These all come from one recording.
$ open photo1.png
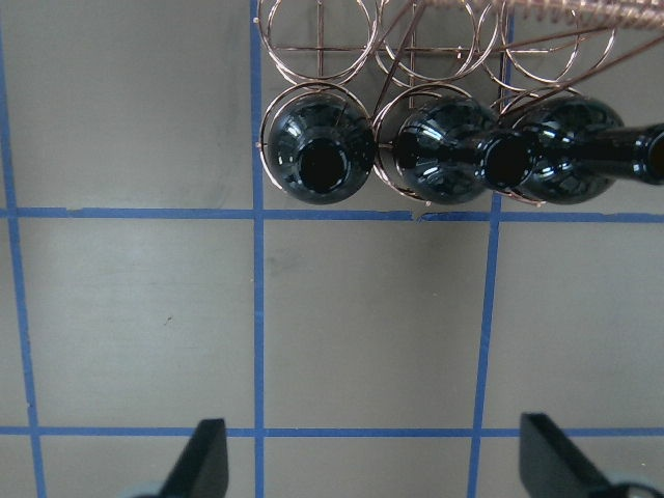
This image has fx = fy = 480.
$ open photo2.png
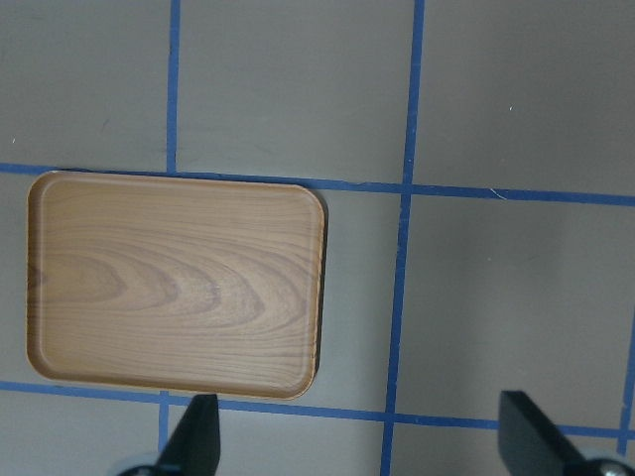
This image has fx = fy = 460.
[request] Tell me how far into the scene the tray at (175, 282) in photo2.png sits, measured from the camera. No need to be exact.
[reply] 19 in.
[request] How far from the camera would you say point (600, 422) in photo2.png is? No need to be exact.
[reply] 19 in.
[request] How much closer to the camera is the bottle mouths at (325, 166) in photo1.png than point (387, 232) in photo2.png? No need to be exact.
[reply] 10 in.
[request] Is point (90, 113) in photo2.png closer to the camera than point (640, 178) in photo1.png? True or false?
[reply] False.
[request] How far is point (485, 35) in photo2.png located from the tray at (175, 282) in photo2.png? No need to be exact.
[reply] 16 in.
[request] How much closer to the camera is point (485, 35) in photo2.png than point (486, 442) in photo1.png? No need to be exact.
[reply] 3 in.
